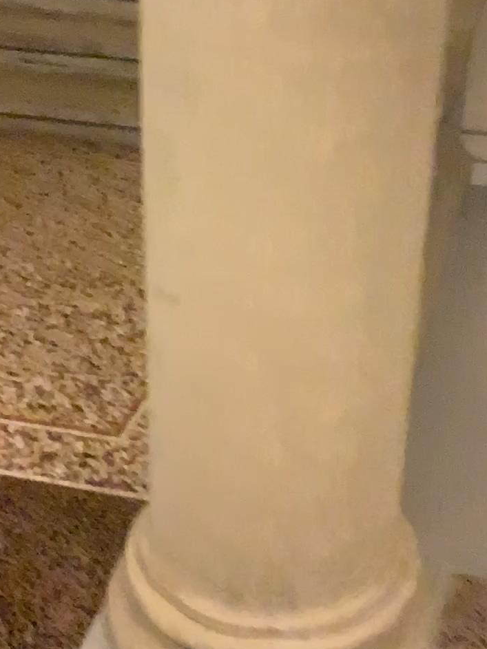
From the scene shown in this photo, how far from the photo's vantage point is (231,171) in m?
1.30

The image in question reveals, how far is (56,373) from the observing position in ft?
8.57

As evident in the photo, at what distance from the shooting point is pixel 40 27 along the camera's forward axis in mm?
4315

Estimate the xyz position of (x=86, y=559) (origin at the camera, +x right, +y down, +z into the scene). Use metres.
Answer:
(-0.28, 0.42, 2.04)

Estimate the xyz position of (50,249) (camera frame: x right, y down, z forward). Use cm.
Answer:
(-56, -22, 322)

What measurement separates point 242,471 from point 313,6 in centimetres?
63

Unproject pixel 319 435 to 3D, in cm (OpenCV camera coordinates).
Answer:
(10, 14, 145)

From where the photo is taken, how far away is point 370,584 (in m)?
1.61

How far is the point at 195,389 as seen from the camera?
1466 millimetres

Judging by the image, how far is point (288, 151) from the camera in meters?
1.26

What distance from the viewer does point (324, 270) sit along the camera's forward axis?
133cm

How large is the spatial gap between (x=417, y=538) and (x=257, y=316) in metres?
0.87

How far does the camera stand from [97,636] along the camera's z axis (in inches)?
71.2

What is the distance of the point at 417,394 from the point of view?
8.38 ft
